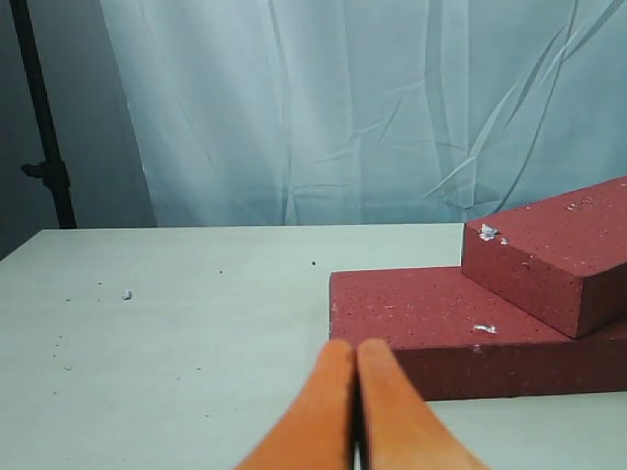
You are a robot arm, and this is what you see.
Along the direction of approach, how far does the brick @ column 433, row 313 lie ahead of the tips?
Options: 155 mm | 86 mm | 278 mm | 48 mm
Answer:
278 mm
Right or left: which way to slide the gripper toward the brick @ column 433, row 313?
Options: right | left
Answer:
right
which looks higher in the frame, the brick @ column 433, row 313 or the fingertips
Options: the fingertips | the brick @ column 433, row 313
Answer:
the brick @ column 433, row 313
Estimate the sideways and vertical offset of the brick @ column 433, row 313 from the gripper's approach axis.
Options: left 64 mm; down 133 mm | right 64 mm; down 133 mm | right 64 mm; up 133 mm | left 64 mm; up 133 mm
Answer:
right 64 mm; down 133 mm
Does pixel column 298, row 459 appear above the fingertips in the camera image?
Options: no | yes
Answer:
no
